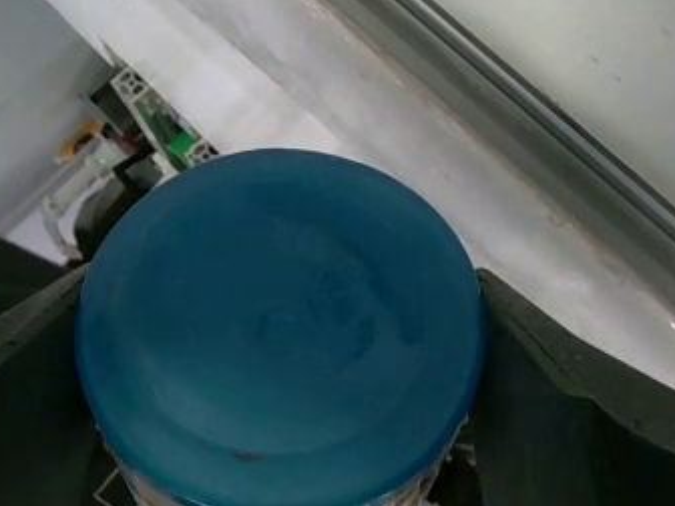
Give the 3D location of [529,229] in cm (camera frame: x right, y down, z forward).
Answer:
(7.5, -0.9, 31.2)

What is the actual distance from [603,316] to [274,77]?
21.8cm

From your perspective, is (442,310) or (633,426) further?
(442,310)

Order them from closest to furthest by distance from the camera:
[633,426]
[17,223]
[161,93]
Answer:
1. [633,426]
2. [161,93]
3. [17,223]

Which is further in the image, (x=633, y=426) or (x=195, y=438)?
(x=195, y=438)

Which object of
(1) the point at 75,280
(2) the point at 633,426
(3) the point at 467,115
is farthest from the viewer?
(3) the point at 467,115

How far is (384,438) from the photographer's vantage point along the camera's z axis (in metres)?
0.113

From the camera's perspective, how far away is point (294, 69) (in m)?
0.389

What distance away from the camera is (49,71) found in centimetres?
270.9

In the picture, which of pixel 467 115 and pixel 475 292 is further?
pixel 467 115

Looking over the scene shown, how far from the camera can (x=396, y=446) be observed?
113 mm

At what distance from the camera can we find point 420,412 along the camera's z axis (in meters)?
0.115

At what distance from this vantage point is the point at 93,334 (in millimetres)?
119

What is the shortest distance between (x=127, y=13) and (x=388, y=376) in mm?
580

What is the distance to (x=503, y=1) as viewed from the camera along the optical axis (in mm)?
211

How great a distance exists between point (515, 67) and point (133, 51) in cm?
58.4

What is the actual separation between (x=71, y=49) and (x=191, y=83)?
7.520 ft

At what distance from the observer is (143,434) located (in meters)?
0.113

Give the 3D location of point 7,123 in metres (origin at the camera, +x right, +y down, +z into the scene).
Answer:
(-1.168, -0.456, 2.720)

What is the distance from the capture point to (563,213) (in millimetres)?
278

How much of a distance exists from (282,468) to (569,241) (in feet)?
0.673

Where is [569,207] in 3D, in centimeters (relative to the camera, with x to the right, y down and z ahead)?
(8.0, -1.6, 27.6)

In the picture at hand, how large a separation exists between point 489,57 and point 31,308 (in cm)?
17.1
